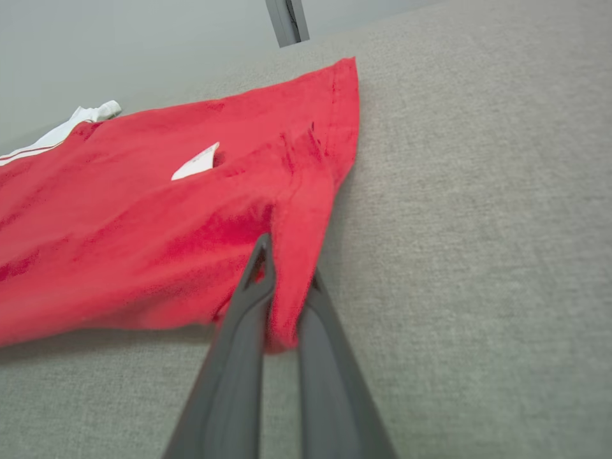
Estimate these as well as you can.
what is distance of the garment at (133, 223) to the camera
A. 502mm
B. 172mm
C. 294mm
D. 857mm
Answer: B
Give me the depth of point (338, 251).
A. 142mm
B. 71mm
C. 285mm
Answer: A
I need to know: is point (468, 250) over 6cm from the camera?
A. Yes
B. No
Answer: A
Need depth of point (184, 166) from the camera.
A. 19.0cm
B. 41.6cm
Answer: A
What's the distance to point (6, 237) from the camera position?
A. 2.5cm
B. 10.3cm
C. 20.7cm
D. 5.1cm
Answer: C
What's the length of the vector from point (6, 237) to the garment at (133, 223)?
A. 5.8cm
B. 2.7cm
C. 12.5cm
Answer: C
